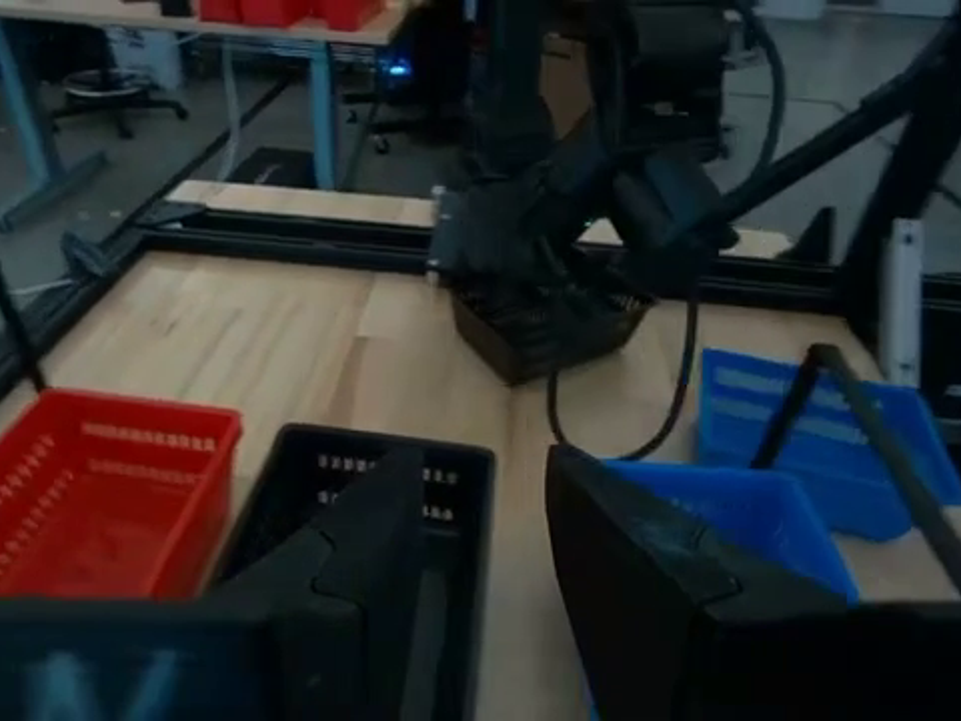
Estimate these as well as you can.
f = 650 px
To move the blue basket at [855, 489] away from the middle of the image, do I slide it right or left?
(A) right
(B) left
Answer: (A) right
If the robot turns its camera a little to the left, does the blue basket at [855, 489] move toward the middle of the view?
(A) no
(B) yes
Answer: (A) no
